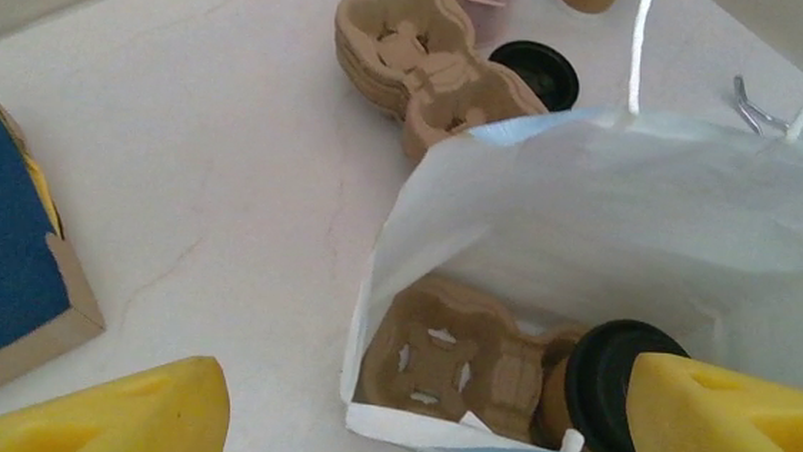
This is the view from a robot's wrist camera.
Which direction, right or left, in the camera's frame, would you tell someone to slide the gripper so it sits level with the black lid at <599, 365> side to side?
right
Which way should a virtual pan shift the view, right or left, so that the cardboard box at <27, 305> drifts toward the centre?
left
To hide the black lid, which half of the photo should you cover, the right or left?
right
